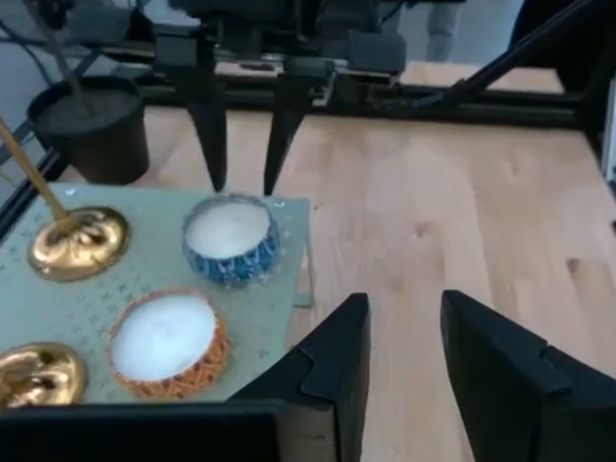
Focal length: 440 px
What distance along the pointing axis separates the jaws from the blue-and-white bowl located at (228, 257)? 0.149 m
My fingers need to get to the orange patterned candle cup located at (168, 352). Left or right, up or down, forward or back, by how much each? left: 0.112 m, down: 0.083 m, forward: 0.095 m
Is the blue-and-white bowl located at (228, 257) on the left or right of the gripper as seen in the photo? left
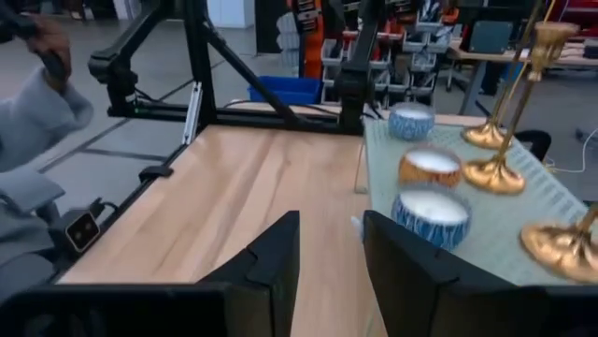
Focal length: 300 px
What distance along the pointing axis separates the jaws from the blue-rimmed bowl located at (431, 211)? 0.117 m
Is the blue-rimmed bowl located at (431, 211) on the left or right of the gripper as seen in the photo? right
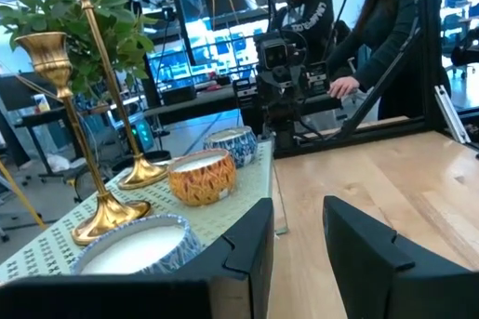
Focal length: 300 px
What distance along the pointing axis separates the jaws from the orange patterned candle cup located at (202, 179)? 0.134 m
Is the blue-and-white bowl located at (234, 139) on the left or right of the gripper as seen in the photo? left
